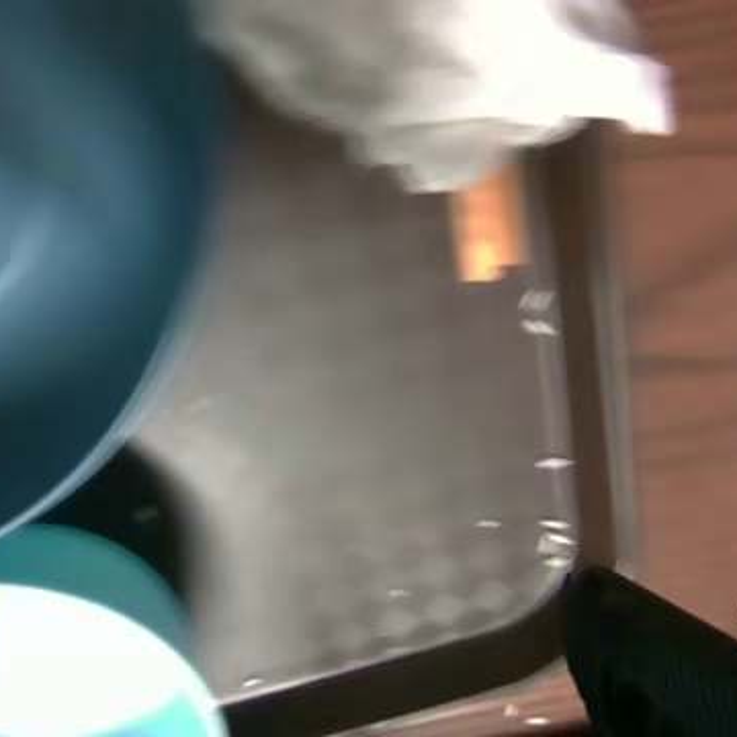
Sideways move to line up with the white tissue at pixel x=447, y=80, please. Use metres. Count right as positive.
0.039
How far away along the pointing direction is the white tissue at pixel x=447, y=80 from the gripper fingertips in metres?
0.092
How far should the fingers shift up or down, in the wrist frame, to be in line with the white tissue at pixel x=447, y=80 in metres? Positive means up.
0.065
